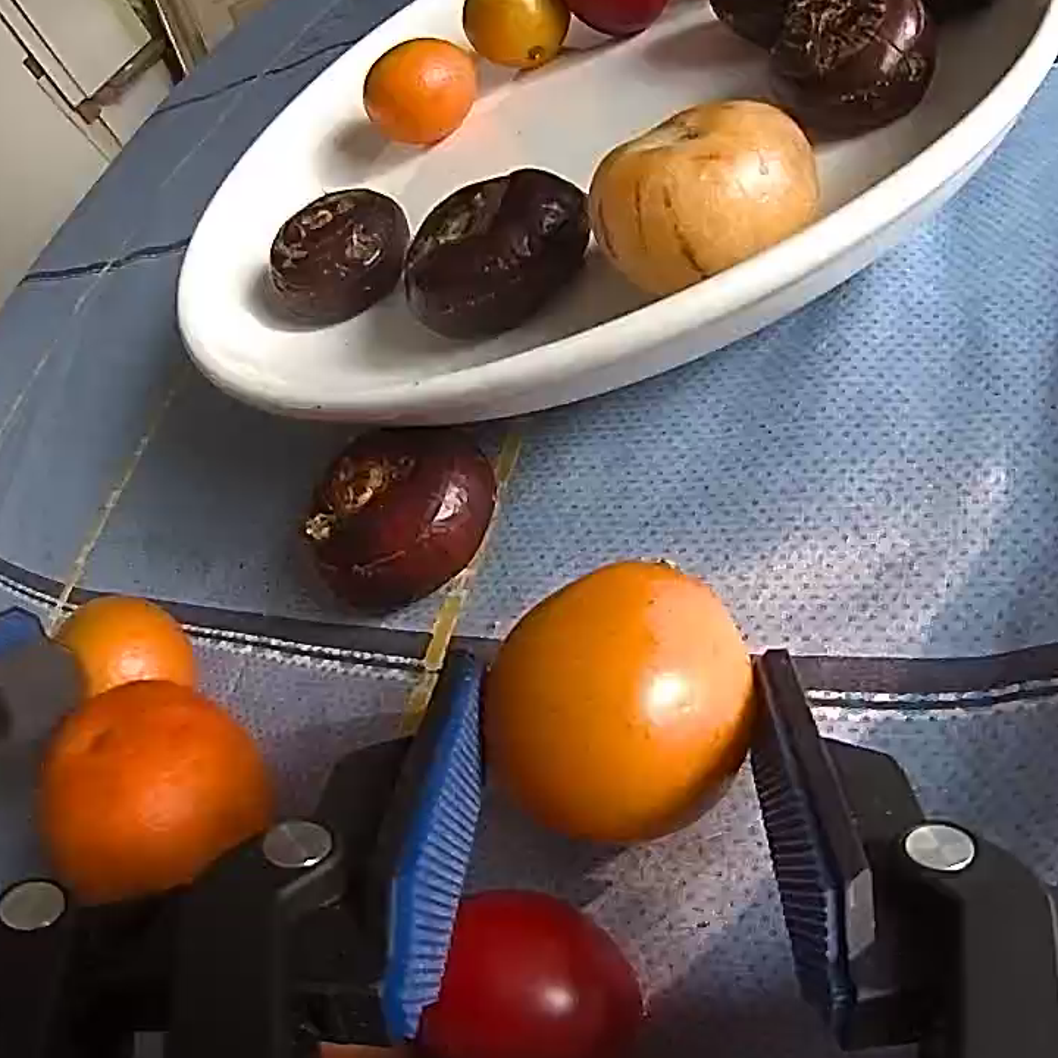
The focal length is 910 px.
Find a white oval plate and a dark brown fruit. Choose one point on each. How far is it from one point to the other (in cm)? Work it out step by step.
White oval plate: pixel (999, 94), depth ≈ 13.6 cm
Dark brown fruit: pixel (404, 516), depth ≈ 16.3 cm
Difference across the image ≈ 12.7 cm
Depth difference = 16.3 - 13.6 = 2.7 cm
Total distance = √(difference across the image² + depth difference²) = √(12.7² + 2.7²) = 13.0 cm
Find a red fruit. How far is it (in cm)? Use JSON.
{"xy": [529, 991], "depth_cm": 9.5}
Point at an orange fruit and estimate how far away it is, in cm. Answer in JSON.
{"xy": [620, 700], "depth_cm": 10.3}
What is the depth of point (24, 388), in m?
0.366
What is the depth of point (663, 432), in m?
0.174
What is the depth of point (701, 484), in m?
0.163
